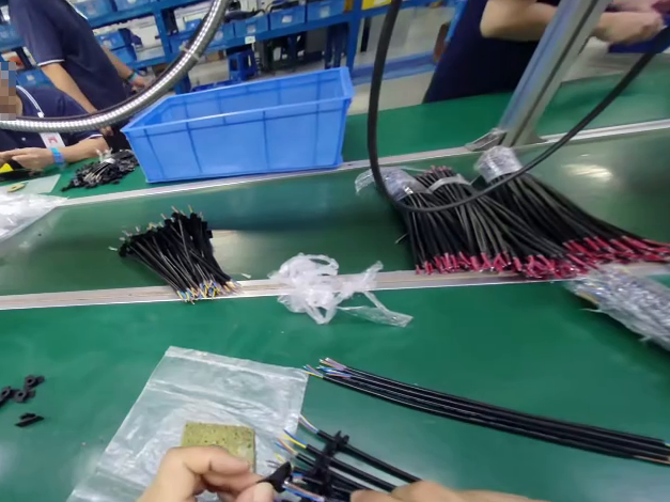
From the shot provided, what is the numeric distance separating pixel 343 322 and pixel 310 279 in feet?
0.25

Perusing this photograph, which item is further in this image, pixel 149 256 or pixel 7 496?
pixel 149 256

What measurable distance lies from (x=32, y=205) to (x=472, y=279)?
891 mm

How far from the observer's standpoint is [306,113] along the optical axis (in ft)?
2.33

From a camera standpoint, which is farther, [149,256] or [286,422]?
[149,256]

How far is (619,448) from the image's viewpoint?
342mm

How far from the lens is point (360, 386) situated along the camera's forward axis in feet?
1.15

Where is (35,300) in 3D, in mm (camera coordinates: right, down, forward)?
(-452, 96, 396)

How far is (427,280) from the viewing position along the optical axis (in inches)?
19.68

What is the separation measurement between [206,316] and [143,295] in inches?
4.68

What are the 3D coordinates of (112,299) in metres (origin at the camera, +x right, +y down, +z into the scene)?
(-0.313, 0.091, 0.418)

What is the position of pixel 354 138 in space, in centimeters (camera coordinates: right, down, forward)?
(4.8, -58.0, 156.0)

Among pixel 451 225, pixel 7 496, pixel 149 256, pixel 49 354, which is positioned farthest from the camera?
pixel 451 225

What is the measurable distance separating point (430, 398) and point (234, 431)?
18.2cm

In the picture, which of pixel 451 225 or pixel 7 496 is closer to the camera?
pixel 7 496

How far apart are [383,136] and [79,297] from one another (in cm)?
149.8

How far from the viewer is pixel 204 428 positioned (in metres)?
0.28

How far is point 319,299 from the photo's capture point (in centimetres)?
40.1

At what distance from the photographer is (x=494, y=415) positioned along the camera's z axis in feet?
1.13

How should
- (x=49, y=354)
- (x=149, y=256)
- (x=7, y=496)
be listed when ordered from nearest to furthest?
(x=7, y=496), (x=49, y=354), (x=149, y=256)

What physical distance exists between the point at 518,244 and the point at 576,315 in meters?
0.12

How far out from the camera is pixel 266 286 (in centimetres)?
47.4

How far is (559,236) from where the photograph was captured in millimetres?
582
